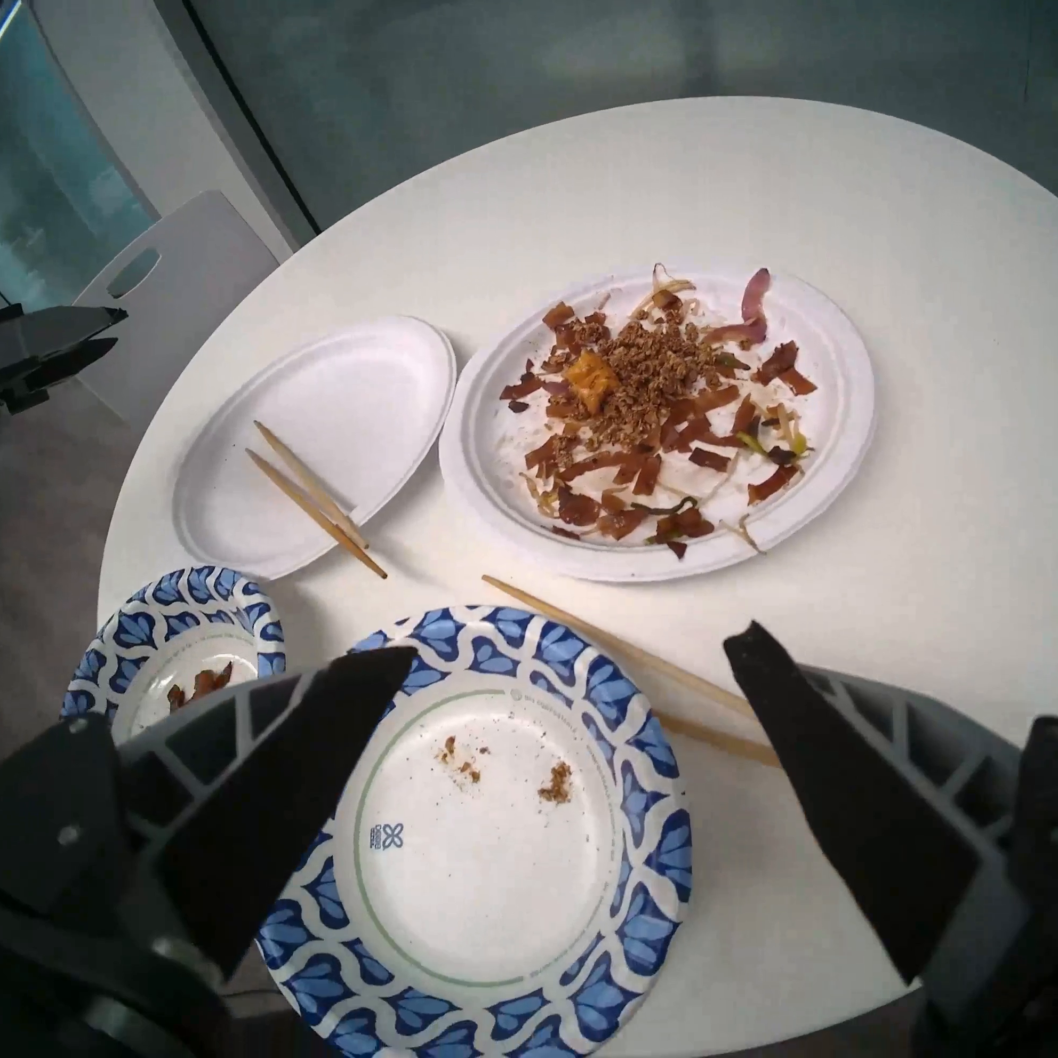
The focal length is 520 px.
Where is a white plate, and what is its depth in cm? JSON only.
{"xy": [358, 402], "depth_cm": 39.9}
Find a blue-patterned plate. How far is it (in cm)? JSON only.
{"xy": [486, 898], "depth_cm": 19.8}
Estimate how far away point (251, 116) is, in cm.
91.8
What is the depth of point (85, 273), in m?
2.463
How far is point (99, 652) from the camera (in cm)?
27.5
